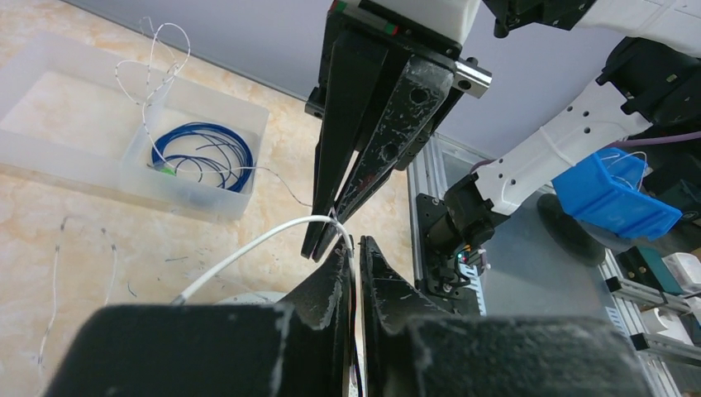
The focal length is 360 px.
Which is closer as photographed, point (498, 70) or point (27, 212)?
point (27, 212)

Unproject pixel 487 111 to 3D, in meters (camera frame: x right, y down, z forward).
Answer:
(0.289, -0.193, 0.787)

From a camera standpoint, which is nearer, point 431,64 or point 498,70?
point 431,64

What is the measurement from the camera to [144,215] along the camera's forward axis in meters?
0.424

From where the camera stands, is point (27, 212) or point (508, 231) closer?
point (27, 212)

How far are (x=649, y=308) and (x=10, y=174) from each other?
3.679 ft

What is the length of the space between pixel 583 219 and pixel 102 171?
2.782ft

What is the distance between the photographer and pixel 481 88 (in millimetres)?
163

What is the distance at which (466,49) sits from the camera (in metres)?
0.688

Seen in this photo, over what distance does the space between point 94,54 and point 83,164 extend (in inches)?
6.99

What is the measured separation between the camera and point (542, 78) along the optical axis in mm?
724

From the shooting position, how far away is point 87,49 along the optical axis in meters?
0.461

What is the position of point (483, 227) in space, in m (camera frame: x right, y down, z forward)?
(0.182, 0.041, 0.510)

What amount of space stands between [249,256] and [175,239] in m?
0.089

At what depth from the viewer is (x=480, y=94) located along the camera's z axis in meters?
0.165

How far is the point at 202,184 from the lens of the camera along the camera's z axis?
420 mm

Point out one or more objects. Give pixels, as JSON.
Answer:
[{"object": "small clear tray", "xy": [198, 203]}, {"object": "dark blue cable", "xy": [246, 161]}]

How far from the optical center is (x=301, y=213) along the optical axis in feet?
1.746
